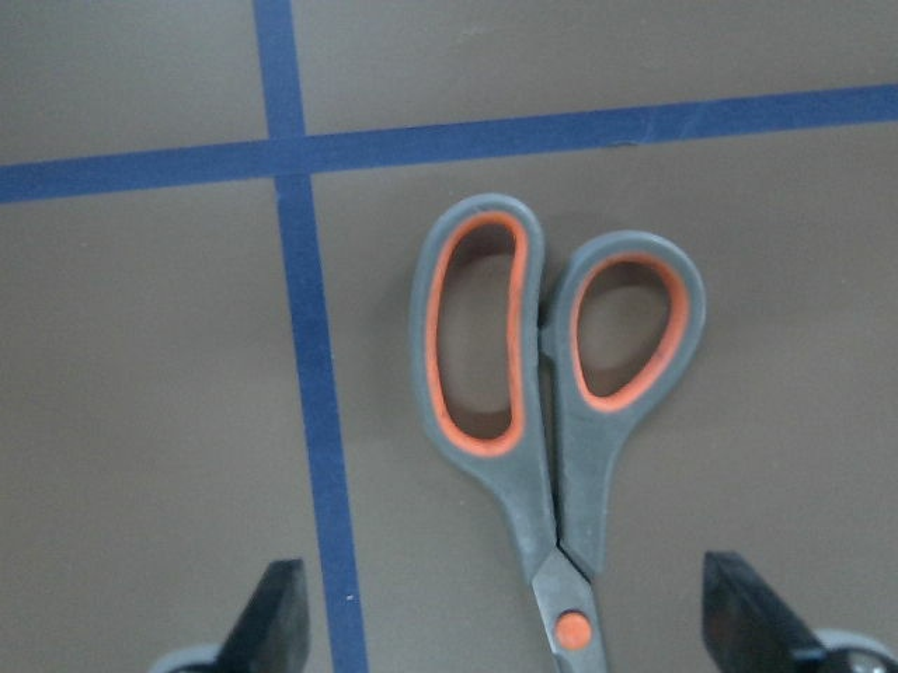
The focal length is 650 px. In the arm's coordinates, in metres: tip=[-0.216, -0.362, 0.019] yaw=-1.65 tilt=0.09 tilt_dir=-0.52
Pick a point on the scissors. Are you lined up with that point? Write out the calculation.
Scissors: at (559, 553)
Where the gripper would land: (490, 536)
Offset right in the image ≈ 0.018 m
Offset up in the image ≈ -0.003 m
Image right, in the arm's axes = (cos(yaw), sin(yaw)) = (cos(-1.65), sin(-1.65)) = (-0.079, -0.997)
Image up, in the arm's axes = (-sin(yaw), cos(yaw)) = (0.997, -0.079)
Move = offset right × image right + offset up × image up = 0.018 × (-0.079, -0.997) + (-0.003) × (0.997, -0.079) = (-0.004, -0.018) m
New position = tip + move = (-0.216, -0.362) + (-0.004, -0.018) = (-0.220, -0.380) m
Length of the move = √((-0.004)² + (-0.018)²) = 0.018 m
Lined up (within 0.02 m)? 0.018 < 0.02, so yes
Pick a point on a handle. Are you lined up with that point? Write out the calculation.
Handle: at (507, 461)
Where the gripper would land: (490, 536)
Offset right in the image ≈ 0.004 m
Offset up in the image ≈ 0.023 m
Image right, in the arm's axes = (cos(yaw), sin(yaw)) = (cos(-1.65), sin(-1.65)) = (-0.079, -0.997)
Image up, in the arm's axes = (-sin(yaw), cos(yaw)) = (0.997, -0.079)
Move = offset right × image right + offset up × image up = 0.004 × (-0.079, -0.997) + 0.023 × (0.997, -0.079) = (0.023, -0.006) m
New position = tip + move = (-0.216, -0.362) + (0.023, -0.006) = (-0.193, -0.368) m
Length of the move = √(0.023² + (-0.006)²) = 0.024 m
Lined up (within 0.02 m)? 0.024 ≥ 0.02, so no
